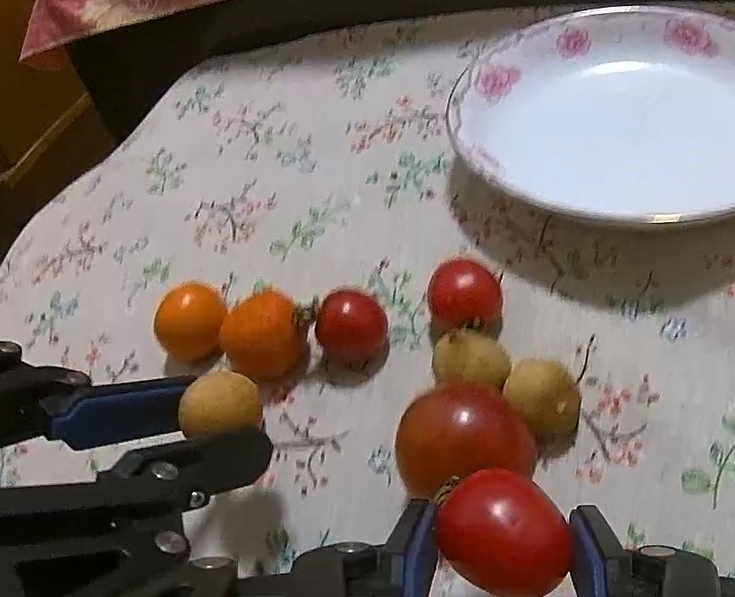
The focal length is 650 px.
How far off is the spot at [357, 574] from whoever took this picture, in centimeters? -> The spot at [357, 574] sits about 9.9 centimeters away.
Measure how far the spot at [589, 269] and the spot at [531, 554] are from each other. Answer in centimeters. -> Looks like 15.8 centimeters.
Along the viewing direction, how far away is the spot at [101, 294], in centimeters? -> Estimated at 33.9 centimeters.
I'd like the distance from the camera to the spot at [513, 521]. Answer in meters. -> 0.121 meters from the camera.
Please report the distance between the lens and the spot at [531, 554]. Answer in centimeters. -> Roughly 11.8 centimeters.
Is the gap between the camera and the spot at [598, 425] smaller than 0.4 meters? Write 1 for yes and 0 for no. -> 1
